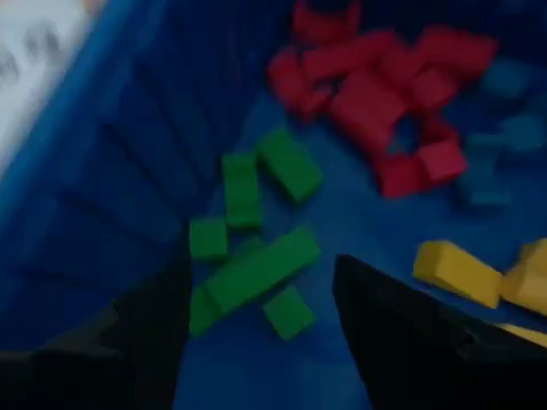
Moving the green block seen at x=287, y=158 only sideways to close the gap with the red block seen at x=440, y=156, does it go left or right? Return JSON.
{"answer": "right"}
Should someone behind the camera, looking the same way, grab the red block seen at x=440, y=156 with their right or left hand to avoid reaching across their body? Return JSON.
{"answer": "right"}
